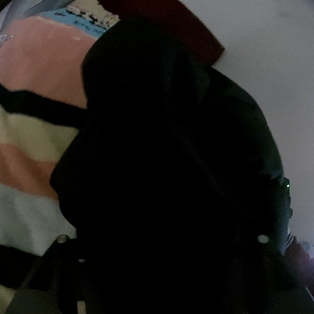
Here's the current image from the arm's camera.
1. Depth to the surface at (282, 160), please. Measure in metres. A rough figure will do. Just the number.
0.78
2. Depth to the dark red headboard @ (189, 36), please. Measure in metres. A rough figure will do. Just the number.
1.04
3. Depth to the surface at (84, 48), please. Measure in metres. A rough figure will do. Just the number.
0.29
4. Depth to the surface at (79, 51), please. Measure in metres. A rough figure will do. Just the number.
0.27
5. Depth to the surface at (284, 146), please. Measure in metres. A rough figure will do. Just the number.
0.78
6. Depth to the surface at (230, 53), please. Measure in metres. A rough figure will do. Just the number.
1.23
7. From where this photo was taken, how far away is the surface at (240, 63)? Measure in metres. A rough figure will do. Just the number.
1.13
